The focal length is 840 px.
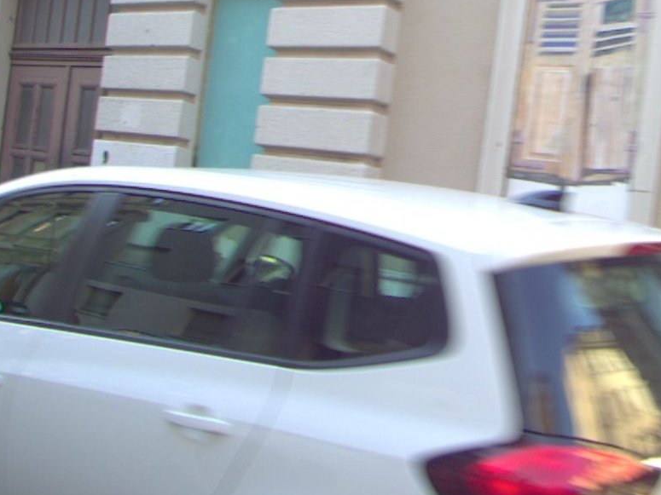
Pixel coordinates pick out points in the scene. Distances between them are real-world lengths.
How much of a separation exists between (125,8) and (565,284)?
772cm

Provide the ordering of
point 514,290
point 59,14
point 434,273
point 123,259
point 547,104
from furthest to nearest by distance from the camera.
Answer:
point 59,14 → point 547,104 → point 123,259 → point 434,273 → point 514,290

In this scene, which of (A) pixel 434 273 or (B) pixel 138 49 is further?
(B) pixel 138 49

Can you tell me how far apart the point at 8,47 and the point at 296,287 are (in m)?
9.44

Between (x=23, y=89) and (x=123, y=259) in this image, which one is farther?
(x=23, y=89)

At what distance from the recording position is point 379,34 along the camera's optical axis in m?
6.71

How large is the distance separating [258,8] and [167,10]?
99cm

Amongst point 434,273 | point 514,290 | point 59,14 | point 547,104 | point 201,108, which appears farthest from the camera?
point 59,14

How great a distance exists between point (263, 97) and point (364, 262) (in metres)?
5.76

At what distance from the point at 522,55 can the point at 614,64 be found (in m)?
0.74

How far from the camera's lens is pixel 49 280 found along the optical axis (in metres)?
3.02

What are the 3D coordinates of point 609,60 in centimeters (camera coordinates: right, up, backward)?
(197, 128, -573)

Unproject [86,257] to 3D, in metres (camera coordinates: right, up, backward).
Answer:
(-0.77, -0.03, -2.91)

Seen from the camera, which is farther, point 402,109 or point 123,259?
point 402,109

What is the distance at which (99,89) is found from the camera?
967 cm

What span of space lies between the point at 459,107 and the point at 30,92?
657cm

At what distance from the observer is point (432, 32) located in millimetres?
6652

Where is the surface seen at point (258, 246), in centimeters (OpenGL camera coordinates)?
(-19, 0, -236)

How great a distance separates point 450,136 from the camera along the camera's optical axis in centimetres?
647

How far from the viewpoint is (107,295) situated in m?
2.96

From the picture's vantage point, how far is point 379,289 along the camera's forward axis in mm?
2194

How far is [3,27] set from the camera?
1068 centimetres

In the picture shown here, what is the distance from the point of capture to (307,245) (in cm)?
238
